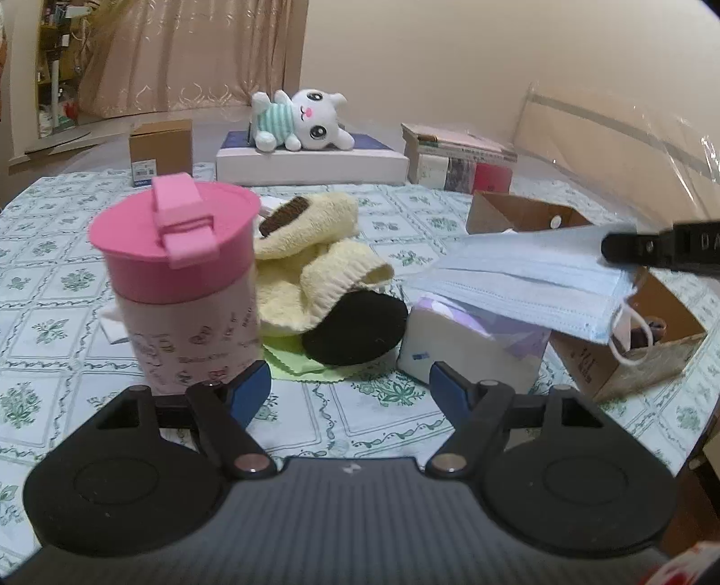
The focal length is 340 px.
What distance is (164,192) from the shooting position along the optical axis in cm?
13.0

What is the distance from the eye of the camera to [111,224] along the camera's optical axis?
0.13 meters

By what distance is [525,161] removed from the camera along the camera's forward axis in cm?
121.8

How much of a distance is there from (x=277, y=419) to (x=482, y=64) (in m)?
1.79

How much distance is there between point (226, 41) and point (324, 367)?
213.6cm

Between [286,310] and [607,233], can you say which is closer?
[607,233]

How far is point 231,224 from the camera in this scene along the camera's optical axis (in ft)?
0.46

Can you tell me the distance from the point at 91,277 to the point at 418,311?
1.109 ft

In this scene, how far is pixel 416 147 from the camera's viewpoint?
0.62 meters

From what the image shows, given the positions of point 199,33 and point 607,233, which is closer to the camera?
point 607,233

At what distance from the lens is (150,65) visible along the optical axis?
56.86 inches

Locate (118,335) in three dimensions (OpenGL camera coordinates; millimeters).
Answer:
(-193, -42, -228)

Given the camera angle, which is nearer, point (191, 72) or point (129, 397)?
point (129, 397)

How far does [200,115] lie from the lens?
146.5 cm

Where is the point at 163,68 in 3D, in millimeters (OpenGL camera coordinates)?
(-1139, 1313, -1483)

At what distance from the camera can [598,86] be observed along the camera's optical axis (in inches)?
41.45

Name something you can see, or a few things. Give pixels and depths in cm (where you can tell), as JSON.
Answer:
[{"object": "plush rabbit", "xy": [306, 119], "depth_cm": 53.3}, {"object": "table", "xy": [68, 252], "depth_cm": 31.8}, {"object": "tissue pack", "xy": [468, 347], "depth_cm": 20.3}, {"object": "pink-lidded cup", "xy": [180, 288], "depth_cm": 13.0}, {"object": "mask", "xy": [531, 279]}]

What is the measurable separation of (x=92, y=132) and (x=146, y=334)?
5.801 feet
